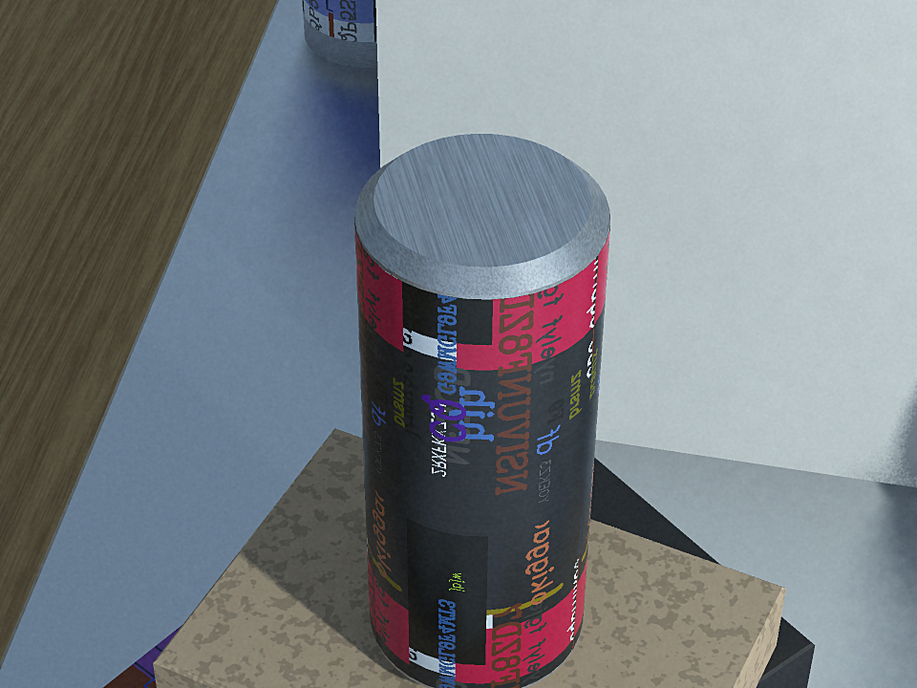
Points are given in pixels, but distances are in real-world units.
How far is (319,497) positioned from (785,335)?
0.844 feet

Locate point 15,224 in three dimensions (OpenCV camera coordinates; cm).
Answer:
(-49.4, -13.4, 223.3)

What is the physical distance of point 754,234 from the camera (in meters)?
0.705

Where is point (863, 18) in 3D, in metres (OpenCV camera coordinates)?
(0.129, -0.104, 0.640)

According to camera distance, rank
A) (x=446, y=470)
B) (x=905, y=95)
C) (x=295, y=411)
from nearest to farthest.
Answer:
(x=446, y=470)
(x=905, y=95)
(x=295, y=411)

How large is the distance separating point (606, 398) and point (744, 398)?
53 mm

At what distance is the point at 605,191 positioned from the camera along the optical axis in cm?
70.7

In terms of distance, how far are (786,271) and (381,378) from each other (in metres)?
0.320

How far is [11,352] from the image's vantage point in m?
2.074

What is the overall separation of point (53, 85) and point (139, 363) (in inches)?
66.46

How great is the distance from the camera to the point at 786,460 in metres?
0.773

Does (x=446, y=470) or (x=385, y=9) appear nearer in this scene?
(x=446, y=470)

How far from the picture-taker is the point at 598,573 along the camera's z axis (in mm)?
514

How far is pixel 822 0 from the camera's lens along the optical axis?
639 mm

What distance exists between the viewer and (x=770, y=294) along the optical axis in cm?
72.1

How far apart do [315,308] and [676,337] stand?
0.175 metres

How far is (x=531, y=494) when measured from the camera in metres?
0.436

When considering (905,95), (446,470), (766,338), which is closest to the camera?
(446,470)

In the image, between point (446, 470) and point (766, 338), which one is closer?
point (446, 470)

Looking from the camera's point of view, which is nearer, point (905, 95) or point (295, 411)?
point (905, 95)

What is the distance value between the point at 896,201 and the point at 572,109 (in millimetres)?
115

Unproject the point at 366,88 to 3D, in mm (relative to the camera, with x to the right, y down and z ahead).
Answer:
(-45, -124, 968)

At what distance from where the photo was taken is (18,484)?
6.336ft
